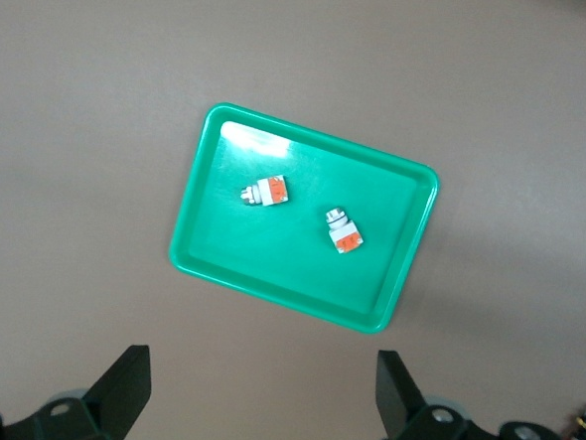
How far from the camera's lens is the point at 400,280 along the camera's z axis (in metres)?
0.546

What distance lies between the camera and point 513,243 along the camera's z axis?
0.555 metres

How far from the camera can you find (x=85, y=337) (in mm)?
614

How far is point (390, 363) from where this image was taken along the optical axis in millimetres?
136

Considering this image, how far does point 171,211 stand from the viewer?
57.9 centimetres

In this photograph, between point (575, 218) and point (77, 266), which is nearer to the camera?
point (575, 218)

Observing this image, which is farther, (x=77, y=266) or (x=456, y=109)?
(x=77, y=266)

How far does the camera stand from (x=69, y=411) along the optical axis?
10.2 cm

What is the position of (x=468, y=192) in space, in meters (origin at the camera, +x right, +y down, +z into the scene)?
(0.249, -0.039, 0.550)

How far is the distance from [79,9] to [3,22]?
0.117 meters

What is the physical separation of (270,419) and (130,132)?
0.498m

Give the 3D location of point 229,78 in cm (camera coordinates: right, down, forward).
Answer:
(-9.0, -20.0, 54.9)

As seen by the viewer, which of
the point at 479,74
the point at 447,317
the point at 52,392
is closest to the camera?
the point at 479,74

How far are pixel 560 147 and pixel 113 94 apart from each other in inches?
25.16

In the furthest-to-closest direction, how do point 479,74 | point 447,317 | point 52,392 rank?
point 52,392 > point 447,317 > point 479,74

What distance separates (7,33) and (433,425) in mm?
724

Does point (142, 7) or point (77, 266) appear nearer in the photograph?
point (142, 7)

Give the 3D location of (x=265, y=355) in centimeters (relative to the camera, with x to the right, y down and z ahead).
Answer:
(-4.3, 21.2, 59.9)

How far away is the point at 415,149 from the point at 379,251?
155mm

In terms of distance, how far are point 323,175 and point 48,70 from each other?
43.4cm

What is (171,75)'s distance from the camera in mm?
553

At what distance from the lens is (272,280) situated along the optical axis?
0.584m

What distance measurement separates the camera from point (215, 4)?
53.8 cm
